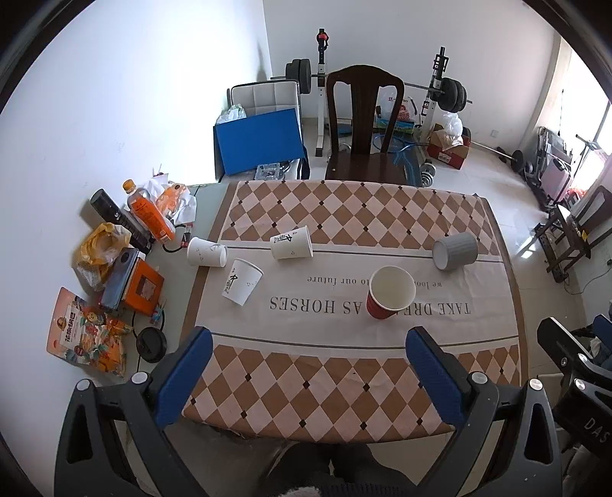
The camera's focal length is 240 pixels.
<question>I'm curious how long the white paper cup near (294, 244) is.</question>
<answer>About 93 millimeters, I think.</answer>
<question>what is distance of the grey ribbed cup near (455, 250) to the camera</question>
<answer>Looks like 467 millimeters.</answer>
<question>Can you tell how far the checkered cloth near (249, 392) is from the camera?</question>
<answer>Looks like 415 millimeters.</answer>
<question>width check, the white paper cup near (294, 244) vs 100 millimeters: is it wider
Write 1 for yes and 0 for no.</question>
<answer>0</answer>
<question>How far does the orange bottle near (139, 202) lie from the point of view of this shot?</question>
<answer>Around 459 millimeters.</answer>
